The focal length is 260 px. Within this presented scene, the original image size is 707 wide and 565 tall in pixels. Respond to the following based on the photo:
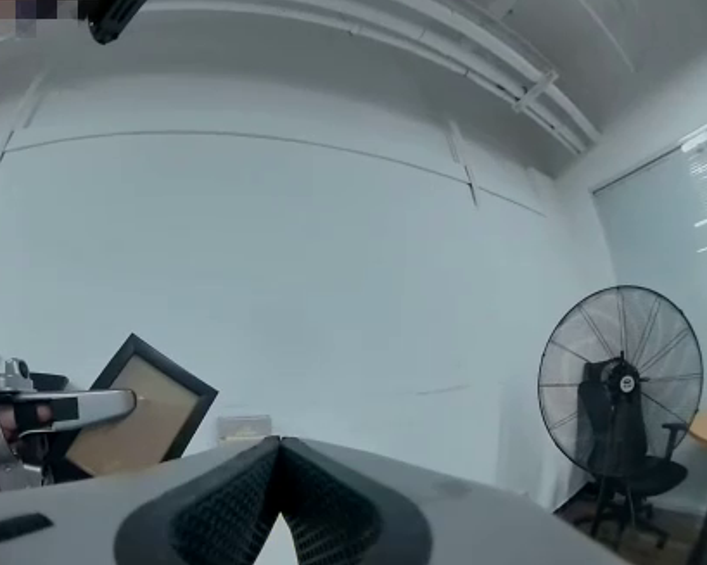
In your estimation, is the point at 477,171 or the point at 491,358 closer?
the point at 491,358

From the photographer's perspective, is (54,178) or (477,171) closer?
(54,178)

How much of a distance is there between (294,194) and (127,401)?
1.00m

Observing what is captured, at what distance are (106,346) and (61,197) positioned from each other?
664 millimetres

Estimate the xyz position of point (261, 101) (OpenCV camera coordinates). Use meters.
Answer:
(-0.401, -0.924, 1.134)

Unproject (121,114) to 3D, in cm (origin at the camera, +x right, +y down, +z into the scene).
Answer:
(-98.7, -83.3, 80.3)

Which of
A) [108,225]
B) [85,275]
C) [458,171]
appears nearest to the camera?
[85,275]

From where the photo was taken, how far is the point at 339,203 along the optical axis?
1119 millimetres

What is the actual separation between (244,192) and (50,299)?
2.752 feet

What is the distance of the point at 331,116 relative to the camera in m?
1.28

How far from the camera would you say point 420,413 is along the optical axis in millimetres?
1011

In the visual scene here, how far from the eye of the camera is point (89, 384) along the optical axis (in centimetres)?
51.2

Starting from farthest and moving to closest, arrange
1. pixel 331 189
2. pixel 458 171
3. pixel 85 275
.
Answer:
1. pixel 458 171
2. pixel 331 189
3. pixel 85 275

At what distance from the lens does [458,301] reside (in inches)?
49.55

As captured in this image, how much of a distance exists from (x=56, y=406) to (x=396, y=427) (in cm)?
104.9

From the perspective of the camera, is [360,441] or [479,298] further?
[479,298]

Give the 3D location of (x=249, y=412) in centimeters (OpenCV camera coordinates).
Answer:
(-32.2, 42.3, 73.2)

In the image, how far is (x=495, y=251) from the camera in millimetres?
1501

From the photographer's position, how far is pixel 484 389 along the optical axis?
1.20 m

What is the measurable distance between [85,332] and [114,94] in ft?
3.96

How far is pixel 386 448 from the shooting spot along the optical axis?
2.970 feet

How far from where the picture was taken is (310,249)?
997 mm

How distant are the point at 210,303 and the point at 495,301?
137.4cm
